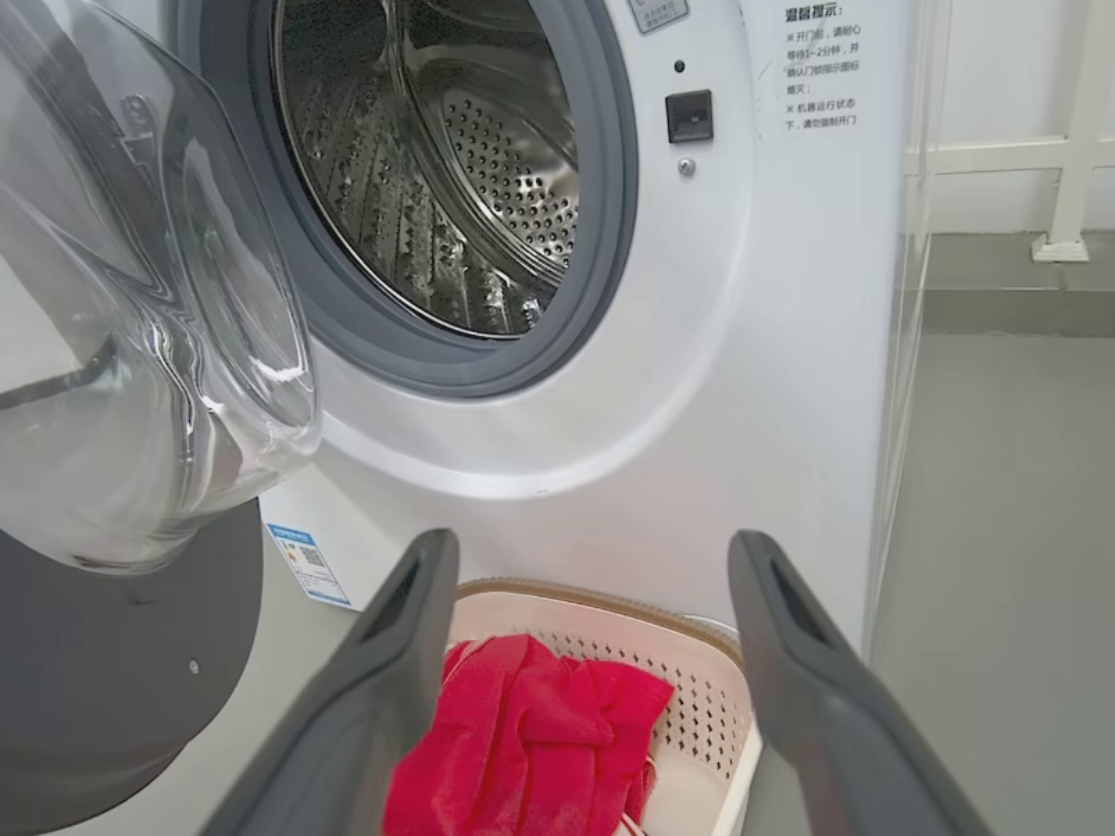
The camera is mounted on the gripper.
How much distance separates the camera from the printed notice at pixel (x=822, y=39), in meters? approx. 0.277 m
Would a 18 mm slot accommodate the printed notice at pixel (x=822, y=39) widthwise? no
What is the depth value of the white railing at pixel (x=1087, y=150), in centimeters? approx. 98.1 cm
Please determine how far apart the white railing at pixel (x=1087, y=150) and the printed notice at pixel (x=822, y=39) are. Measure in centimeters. approx. 101.9 cm
